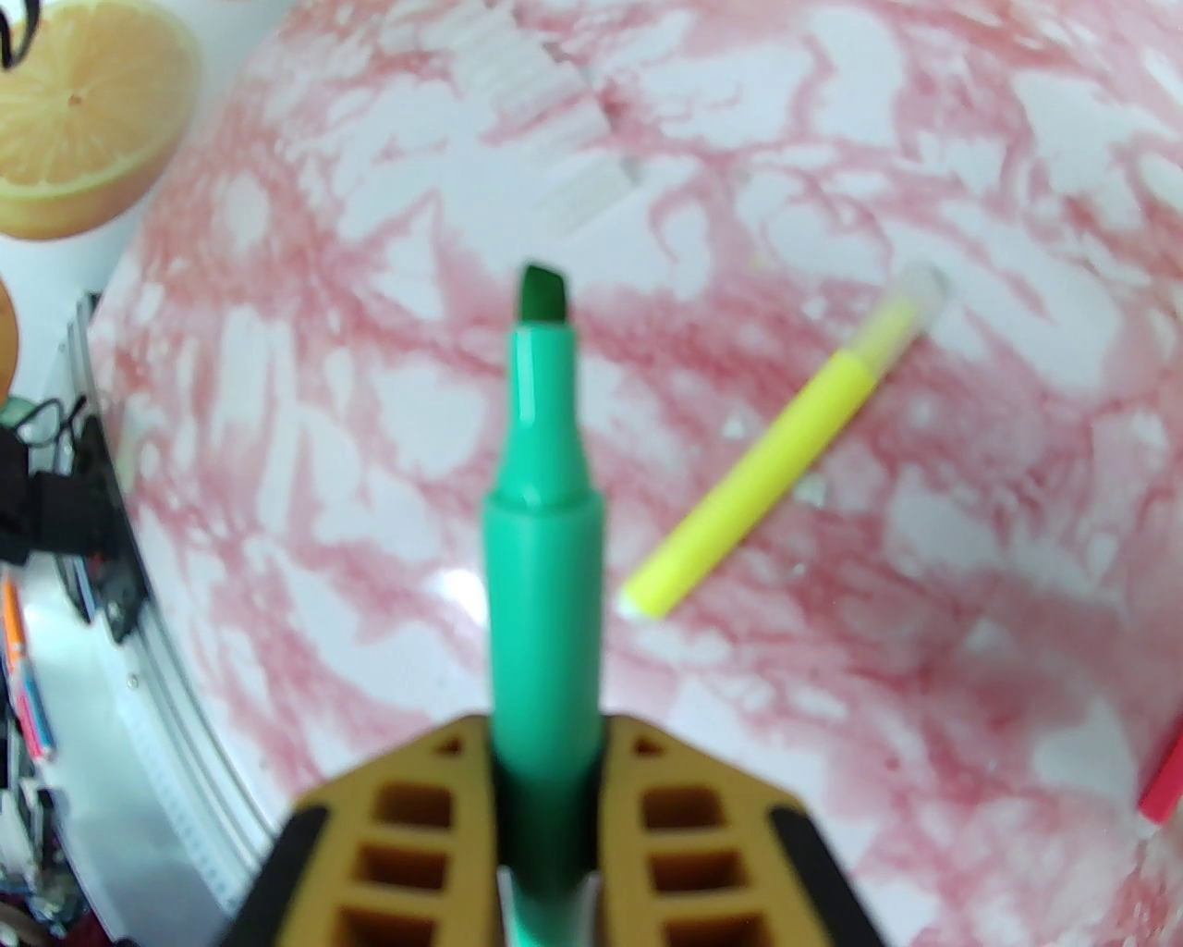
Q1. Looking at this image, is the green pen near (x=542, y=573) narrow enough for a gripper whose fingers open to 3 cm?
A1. Yes.

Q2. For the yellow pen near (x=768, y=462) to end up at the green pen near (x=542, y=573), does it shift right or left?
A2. Left.

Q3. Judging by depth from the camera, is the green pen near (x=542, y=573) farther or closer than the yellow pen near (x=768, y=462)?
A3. Closer.

